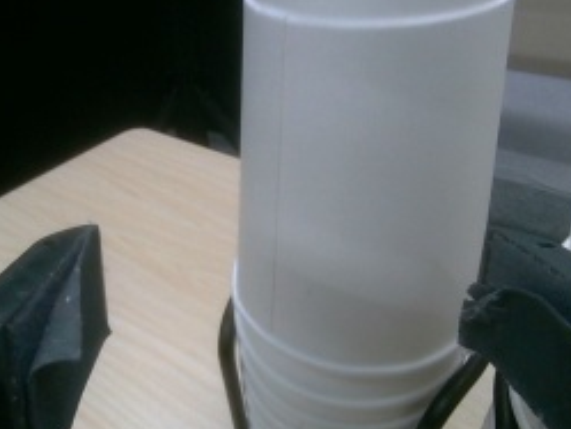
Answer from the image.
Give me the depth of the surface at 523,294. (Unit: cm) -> 8.4 centimetres.
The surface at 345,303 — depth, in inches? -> 5.6 inches.
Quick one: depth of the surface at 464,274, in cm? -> 14.7 centimetres.
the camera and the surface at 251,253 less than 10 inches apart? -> Yes.
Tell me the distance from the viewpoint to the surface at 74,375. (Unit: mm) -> 72 millimetres.
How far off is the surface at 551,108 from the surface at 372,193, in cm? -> 145.2 centimetres.
